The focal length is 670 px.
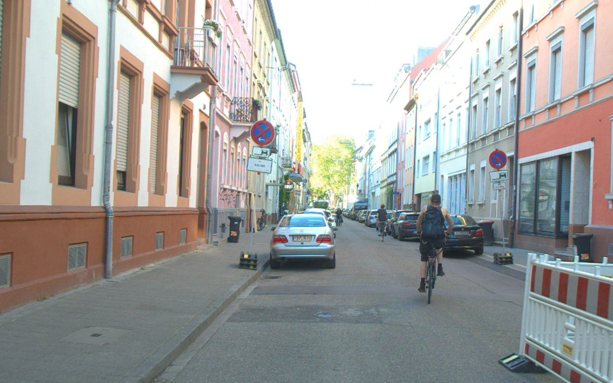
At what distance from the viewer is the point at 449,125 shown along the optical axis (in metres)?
44.4

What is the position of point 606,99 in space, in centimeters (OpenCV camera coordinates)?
(876, -255, 1921)

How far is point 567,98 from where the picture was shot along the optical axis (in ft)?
73.5

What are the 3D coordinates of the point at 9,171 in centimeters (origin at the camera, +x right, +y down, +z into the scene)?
(-356, -23, 826)

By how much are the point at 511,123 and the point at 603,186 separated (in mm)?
9976

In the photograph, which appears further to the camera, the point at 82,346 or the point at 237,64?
the point at 237,64

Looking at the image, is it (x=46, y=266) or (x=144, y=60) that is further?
(x=144, y=60)

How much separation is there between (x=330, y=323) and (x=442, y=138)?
129ft

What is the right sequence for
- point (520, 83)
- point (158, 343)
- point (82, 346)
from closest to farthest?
point (82, 346), point (158, 343), point (520, 83)

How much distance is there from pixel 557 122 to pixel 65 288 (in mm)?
18652

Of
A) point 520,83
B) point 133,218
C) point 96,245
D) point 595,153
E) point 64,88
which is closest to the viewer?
point 64,88

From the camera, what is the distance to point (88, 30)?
1075 centimetres

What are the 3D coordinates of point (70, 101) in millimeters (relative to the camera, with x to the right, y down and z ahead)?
(-3668, -1325, 10674)

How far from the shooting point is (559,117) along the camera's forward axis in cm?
2310

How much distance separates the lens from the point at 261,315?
9.67 metres

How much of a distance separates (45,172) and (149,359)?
13.3ft

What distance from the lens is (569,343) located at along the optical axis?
225 inches

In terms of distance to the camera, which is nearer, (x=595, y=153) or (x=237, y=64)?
(x=595, y=153)

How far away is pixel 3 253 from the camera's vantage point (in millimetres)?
8020

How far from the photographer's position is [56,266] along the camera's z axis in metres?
9.63

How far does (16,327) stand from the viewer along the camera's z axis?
7.43 m

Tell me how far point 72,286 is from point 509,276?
11424 millimetres

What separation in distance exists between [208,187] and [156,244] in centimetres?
683
